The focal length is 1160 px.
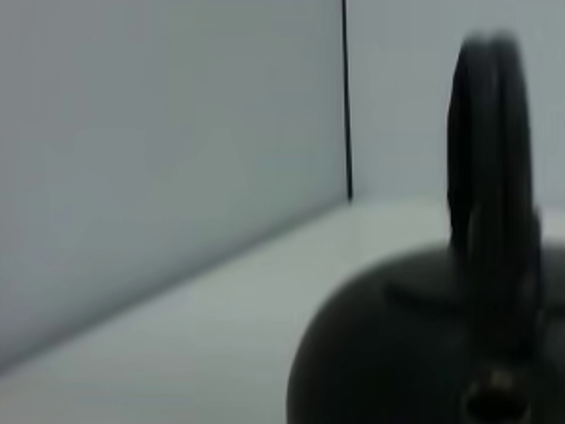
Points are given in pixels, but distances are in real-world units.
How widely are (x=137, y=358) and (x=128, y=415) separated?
72 millimetres

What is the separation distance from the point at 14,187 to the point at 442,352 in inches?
11.96

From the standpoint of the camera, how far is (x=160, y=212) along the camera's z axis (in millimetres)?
669

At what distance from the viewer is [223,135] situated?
0.72m

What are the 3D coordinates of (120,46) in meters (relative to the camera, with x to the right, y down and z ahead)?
(-0.087, -0.090, 0.622)

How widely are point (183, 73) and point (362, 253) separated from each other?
164mm

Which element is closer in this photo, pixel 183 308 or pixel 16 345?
pixel 16 345

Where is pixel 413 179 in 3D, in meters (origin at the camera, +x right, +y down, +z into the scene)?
(0.094, -0.023, 0.848)

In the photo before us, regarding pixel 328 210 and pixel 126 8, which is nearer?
pixel 126 8

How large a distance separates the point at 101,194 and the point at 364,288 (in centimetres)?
28.8

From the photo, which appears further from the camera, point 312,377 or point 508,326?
point 312,377

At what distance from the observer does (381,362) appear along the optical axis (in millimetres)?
327

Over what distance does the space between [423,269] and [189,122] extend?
0.34 m

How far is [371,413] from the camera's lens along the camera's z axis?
323 millimetres

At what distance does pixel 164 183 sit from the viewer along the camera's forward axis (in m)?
0.67

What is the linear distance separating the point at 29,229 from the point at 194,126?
151 mm

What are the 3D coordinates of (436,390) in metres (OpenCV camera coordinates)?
(0.041, 0.048, 0.313)

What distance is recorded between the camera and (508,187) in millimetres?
309

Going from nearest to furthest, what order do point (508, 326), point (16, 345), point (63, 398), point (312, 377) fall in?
point (508, 326) < point (312, 377) < point (63, 398) < point (16, 345)

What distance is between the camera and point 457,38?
80.3 centimetres

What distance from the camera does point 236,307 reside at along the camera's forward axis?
640mm

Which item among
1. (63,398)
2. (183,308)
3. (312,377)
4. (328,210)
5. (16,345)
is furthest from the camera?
(328,210)

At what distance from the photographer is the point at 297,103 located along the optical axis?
0.79 meters
